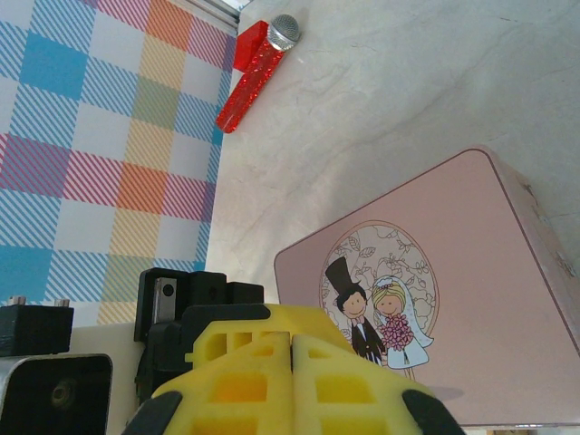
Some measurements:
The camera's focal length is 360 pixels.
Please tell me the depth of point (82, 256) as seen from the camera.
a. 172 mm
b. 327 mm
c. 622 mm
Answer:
c
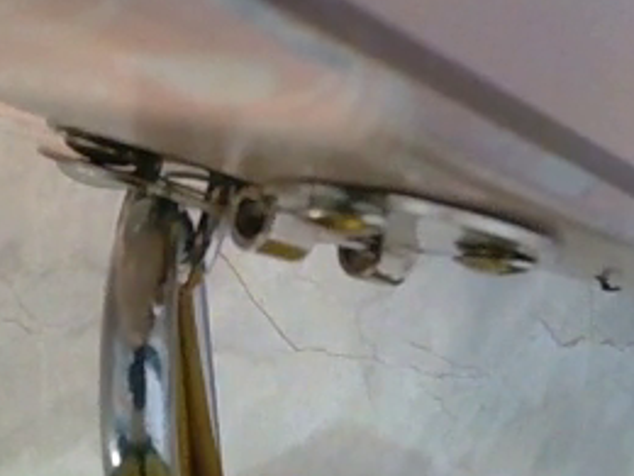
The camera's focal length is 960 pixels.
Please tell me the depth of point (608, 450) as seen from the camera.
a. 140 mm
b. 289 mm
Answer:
b
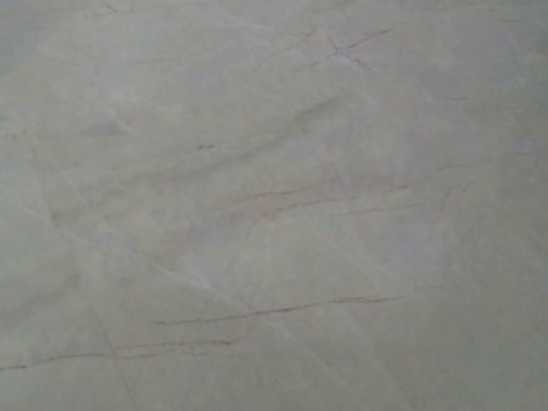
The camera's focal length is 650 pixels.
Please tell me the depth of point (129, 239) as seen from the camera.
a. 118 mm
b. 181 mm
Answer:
b
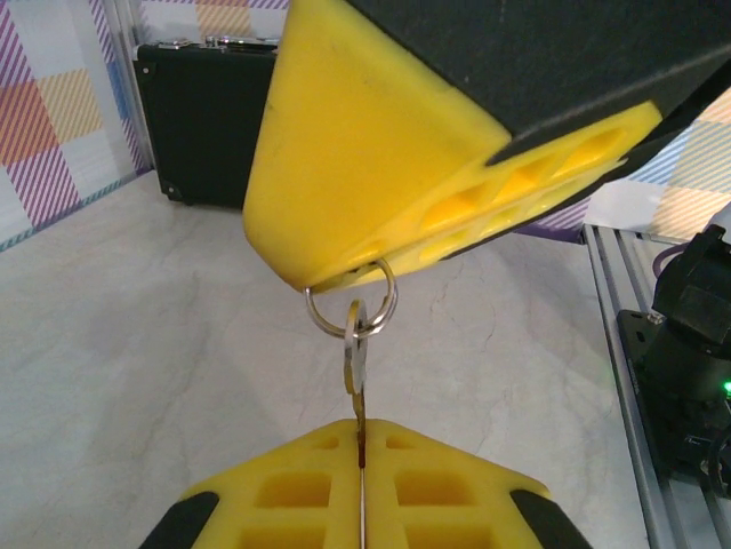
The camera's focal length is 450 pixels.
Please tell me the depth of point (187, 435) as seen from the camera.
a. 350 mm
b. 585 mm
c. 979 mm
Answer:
a
